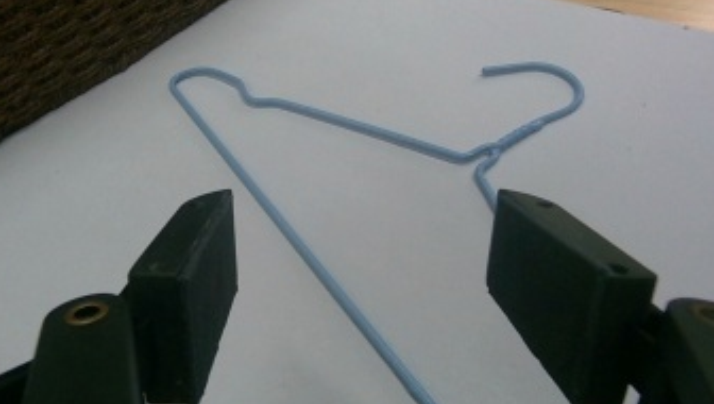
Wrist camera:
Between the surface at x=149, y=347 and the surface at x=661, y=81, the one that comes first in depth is the surface at x=149, y=347.
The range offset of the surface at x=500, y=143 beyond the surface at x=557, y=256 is 18.0cm.
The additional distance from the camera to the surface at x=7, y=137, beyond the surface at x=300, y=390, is 11.5cm.
